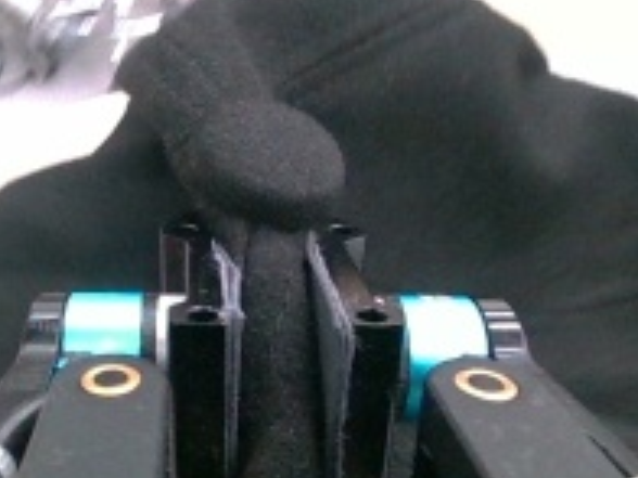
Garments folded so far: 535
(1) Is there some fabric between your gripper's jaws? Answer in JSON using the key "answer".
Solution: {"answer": "yes"}
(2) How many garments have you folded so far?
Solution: I have folded 535 garments so far.
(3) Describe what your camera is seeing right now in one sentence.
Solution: A gripper with two black jaws and bright blue parts is holding a fold of black fabric, with a pale surface visible behind it.
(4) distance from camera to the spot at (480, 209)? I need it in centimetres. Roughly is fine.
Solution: 16 centimetres.
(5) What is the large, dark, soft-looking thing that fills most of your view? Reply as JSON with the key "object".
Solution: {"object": "black fabric"}
